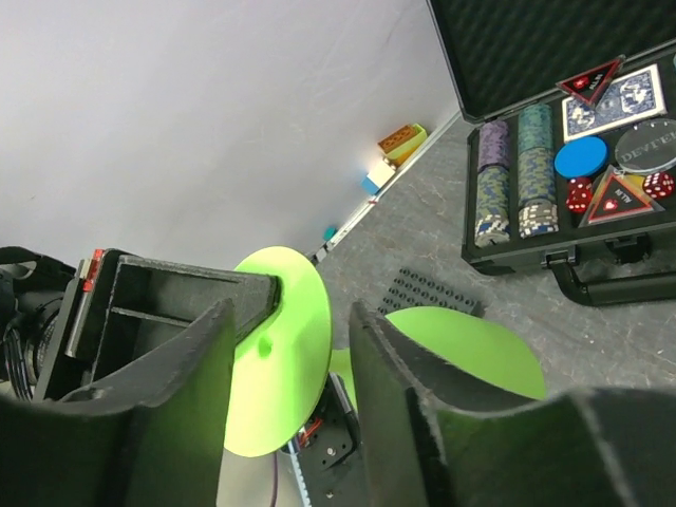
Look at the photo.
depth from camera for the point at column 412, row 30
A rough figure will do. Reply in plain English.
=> Roughly 0.72 metres.
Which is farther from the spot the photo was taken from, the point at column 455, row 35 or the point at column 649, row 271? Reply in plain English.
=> The point at column 455, row 35 is further.
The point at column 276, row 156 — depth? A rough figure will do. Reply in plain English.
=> About 0.77 metres from the camera.
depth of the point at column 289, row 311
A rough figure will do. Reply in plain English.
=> Maybe 0.16 metres.
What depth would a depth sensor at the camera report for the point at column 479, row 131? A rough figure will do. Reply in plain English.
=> 0.62 metres from the camera.
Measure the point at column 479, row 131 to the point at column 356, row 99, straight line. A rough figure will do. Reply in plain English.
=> Best guess: 0.23 metres.
